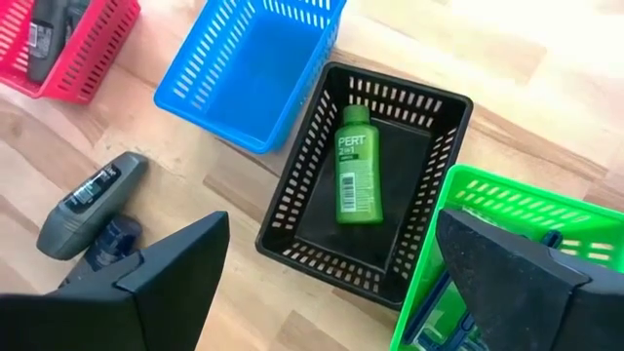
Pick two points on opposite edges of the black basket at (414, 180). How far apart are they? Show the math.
Real span ≈ 15.4 cm
Edges: (326, 280), (400, 80)
Span in the image = √((400 − 326)² + (280 − 80)²) = 213 px
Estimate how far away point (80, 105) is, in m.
0.34
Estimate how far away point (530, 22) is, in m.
0.28
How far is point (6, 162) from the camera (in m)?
0.34
